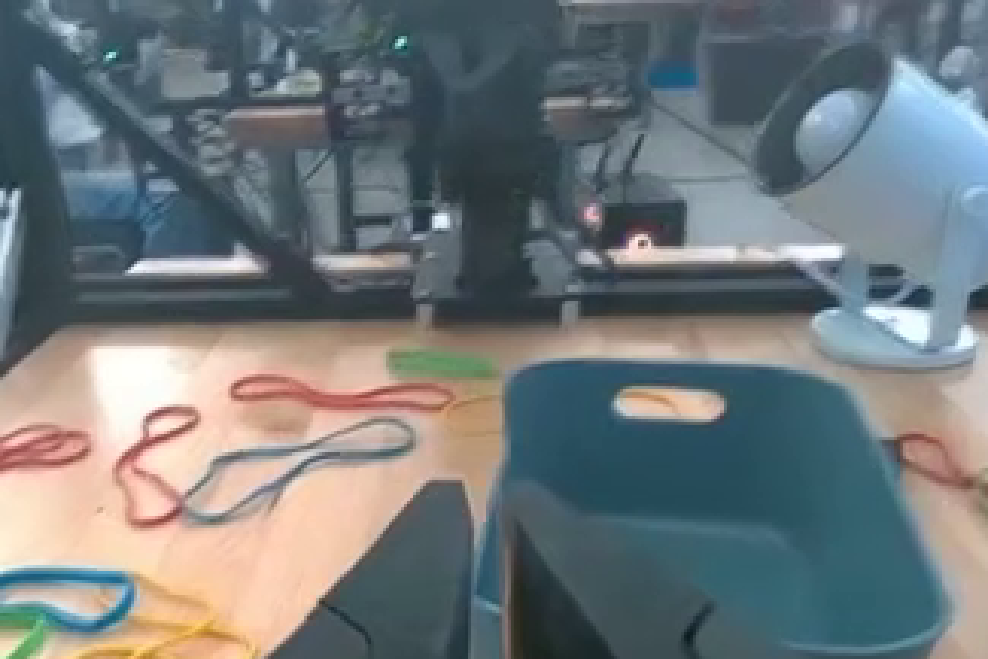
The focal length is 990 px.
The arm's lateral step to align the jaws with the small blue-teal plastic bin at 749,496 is 15.1 cm right.
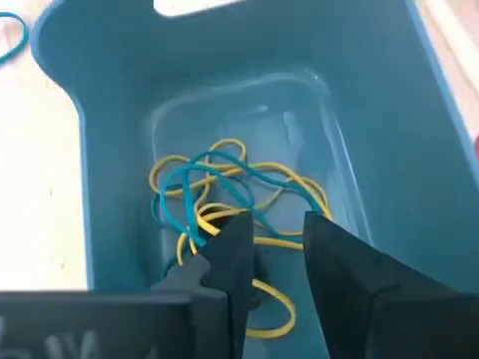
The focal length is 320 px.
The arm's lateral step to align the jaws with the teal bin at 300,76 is 2.1 cm right.
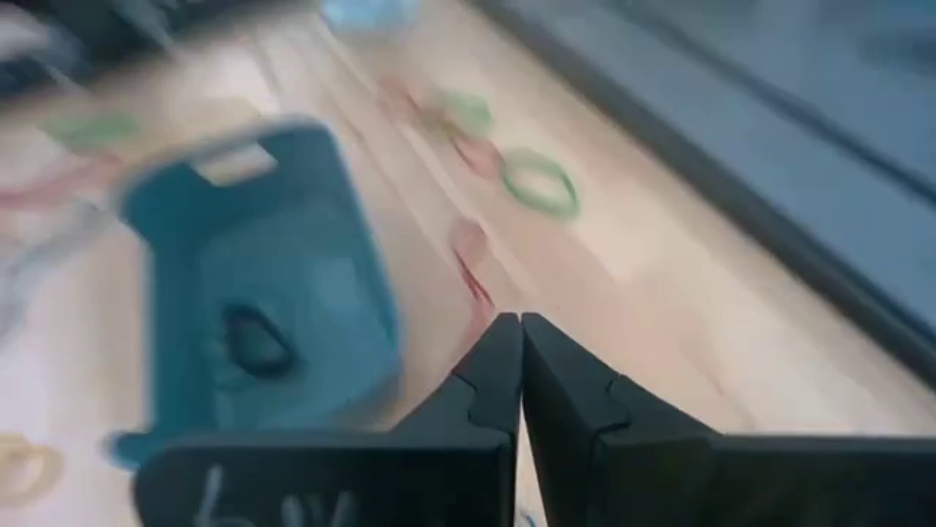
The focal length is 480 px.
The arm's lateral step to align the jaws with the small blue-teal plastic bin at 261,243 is 16.7 cm left.
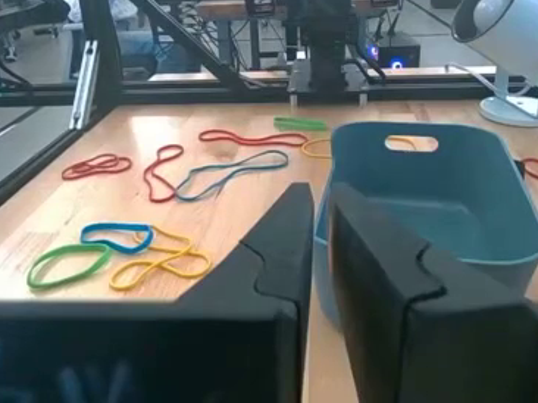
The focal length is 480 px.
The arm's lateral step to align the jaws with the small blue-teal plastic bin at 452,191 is 15.4 cm right.
